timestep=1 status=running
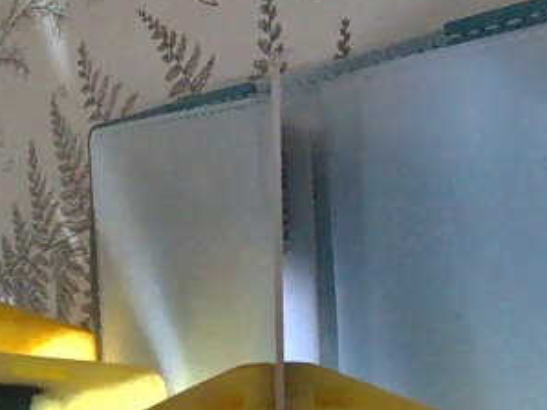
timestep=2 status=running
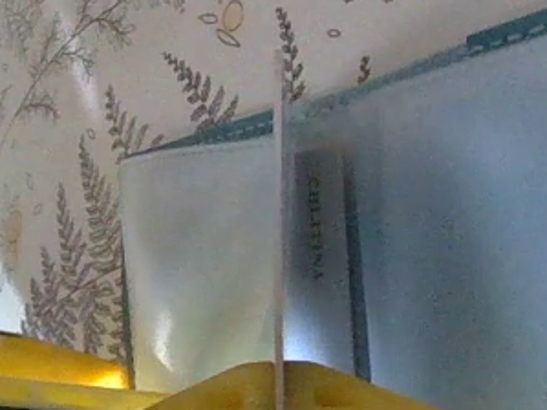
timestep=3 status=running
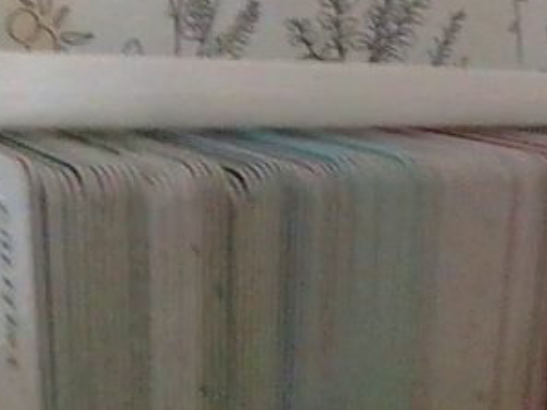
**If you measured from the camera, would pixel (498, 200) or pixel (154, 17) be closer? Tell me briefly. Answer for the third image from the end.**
Closer: pixel (498, 200)

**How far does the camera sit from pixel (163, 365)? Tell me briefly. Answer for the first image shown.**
I'd say 0.156 m.

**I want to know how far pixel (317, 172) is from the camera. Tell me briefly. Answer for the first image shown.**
Somewhere near 0.128 m.

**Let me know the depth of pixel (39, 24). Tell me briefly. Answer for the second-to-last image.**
Maybe 0.242 m.

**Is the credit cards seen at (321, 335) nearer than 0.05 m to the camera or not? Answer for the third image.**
no

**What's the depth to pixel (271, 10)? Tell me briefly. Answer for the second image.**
0.149 m or so.

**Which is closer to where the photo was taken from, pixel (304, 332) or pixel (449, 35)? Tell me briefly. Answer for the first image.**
That would be pixel (449, 35).

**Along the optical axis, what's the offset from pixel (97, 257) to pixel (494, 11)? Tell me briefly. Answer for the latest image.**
Roughly 0.086 m.

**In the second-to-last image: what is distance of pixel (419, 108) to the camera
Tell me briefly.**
It's about 0.119 m away.

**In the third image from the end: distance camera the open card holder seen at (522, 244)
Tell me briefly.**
0.100 m or so.

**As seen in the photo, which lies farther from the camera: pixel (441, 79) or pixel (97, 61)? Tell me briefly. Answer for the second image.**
Pixel (97, 61), by depth.

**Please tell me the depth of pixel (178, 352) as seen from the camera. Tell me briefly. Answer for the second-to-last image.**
Looks like 0.158 m.

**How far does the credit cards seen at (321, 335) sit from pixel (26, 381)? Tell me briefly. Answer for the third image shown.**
The distance is about 0.032 m.

